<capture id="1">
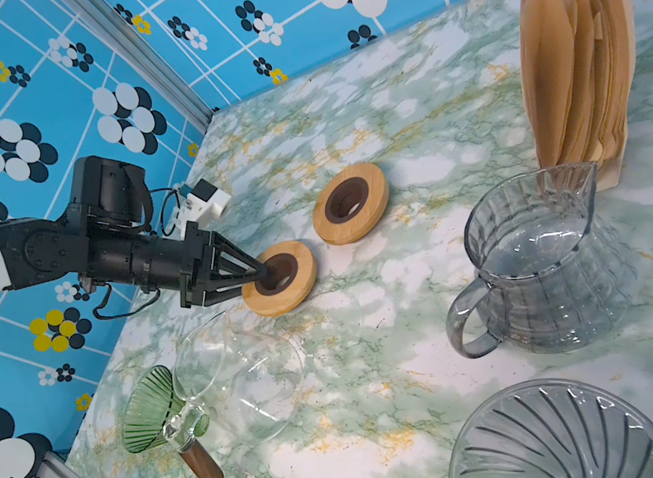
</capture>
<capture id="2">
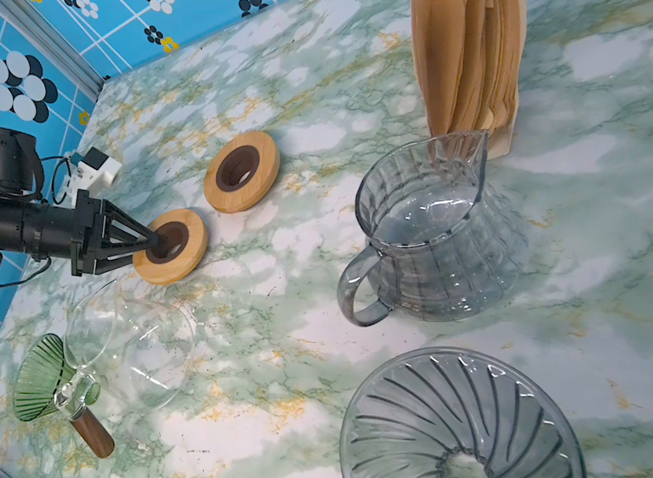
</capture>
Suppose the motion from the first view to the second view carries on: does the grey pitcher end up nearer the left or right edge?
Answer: left
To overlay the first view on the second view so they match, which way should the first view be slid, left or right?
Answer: left
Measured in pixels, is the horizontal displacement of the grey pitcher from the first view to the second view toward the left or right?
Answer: left
